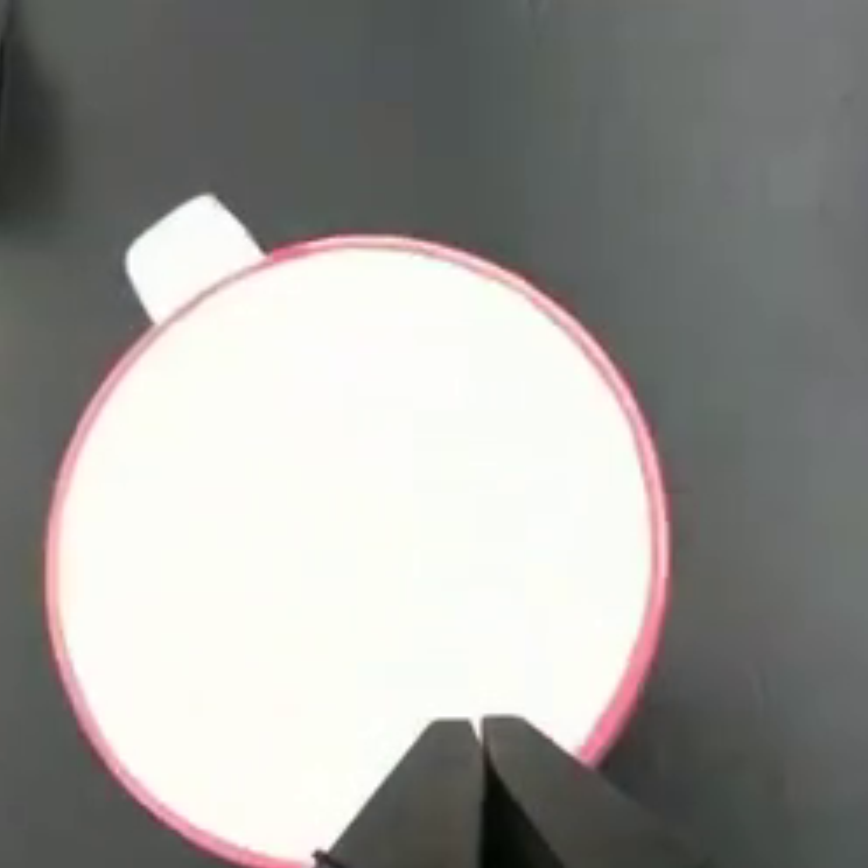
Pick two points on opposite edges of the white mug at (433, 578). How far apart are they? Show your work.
Actual size ≈ 8.4 cm
Edges: (56, 484), (657, 635)
Apparent size = √((657 − 56)² + (635 − 484)²) = 620 px
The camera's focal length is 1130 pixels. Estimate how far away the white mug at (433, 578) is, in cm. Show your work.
Distance from the camera = focal length × actual size / apparent size = 1130 × 8.4 / 620 = 15.3 cm
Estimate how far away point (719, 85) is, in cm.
25.2
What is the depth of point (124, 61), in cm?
29.8
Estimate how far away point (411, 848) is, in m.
0.07
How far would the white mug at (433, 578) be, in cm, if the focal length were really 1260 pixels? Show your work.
Distance from the camera = focal length × actual size / apparent size = 1260 × 8.4 / 620 = 17.1 cm
